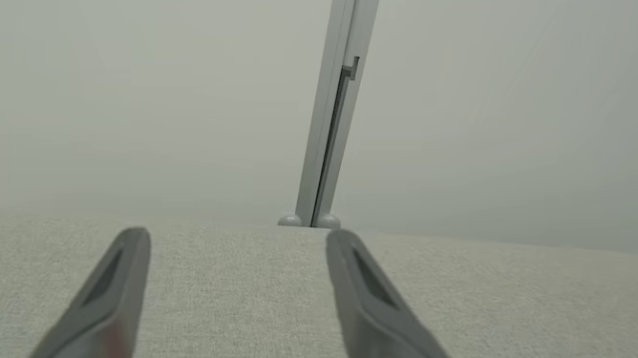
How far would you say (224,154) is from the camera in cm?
74.8

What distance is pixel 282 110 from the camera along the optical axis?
73.8 centimetres

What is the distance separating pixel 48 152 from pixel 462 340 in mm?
663

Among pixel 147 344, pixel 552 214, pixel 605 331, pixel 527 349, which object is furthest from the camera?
pixel 552 214

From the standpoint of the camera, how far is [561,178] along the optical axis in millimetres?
872

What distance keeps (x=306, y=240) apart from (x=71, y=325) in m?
0.39

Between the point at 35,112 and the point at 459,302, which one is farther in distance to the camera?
the point at 35,112

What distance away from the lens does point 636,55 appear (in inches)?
31.75

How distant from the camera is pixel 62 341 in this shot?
2.56 inches

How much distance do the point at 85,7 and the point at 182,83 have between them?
0.17 m

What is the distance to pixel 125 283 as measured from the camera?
0.259ft

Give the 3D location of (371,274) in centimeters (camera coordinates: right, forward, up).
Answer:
(1.0, 9.0, -1.8)

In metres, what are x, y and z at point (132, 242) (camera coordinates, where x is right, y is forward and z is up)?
(-0.038, 0.091, -0.013)

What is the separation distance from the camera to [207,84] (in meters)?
0.70

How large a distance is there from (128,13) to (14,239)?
15.56 inches

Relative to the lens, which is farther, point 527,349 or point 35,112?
point 35,112

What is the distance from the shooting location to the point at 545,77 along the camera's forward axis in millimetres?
797

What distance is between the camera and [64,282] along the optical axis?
322 mm

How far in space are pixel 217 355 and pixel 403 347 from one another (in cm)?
23.4

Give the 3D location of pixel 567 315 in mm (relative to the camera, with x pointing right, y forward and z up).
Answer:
(199, 399, -111)

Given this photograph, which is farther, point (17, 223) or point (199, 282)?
point (17, 223)

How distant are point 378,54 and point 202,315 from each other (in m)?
0.54

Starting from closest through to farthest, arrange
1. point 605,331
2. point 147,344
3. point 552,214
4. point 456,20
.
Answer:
point 147,344
point 605,331
point 456,20
point 552,214
